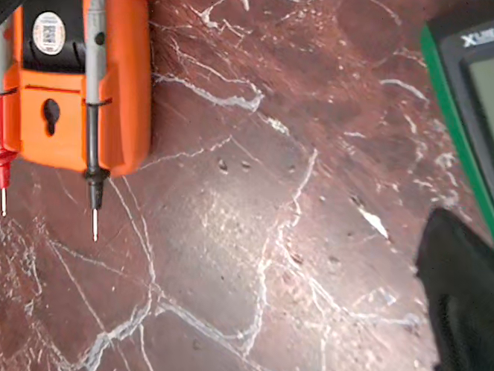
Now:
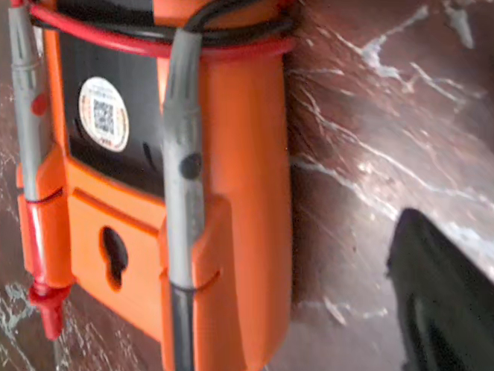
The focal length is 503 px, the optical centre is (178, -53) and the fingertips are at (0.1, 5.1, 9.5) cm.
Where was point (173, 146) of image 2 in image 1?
[92, 27]
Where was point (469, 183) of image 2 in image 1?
[243, 75]
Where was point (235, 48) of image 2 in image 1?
out of view
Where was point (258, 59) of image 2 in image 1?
out of view
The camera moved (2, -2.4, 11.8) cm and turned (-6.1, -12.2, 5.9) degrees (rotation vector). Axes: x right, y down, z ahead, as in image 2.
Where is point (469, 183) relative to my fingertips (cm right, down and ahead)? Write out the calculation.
In image 1: (243, 75)
Lens distortion: small
With the camera's turn undone = (243, 75) rotated by (6.1, 12.2, -5.9) degrees = (365, 11)
Shift in y = 11 - 183 = -172 px
Pixels from centre = 11 - (-53) = 64 px
Depth = (focal length * move down - pixels from centre * move ahead) / shift = (503 * (-2.4) - 64 * 11.8) / (-172) = (-1207.2 - 755.2) / (-172) = -1962.4 / (-172) = 11.4 cm
Right of the camera: about 6.6 cm
Down from the camera: about 5.0 cm
From the fingertips = (right, down, depth) - fingertips = (6.6, 5.0, 11.4) - (0.1, 5.1, 9.5) = (6.5, -0.1, 1.9) cm
Between the fingers? no
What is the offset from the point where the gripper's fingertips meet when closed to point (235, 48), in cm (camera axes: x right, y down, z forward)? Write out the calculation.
In image 1: out of view, so can't triangulate
Depth by eye: about 11.9 cm
Right of the camera: about 1.3 cm
Down from the camera: about 2.2 cm
From the fingertips = (right, down, depth) - fingertips = (1.3, 2.2, 11.9) - (0.1, 5.1, 9.5) = (1.2, -2.9, 2.4) cm
Between the fingers? no
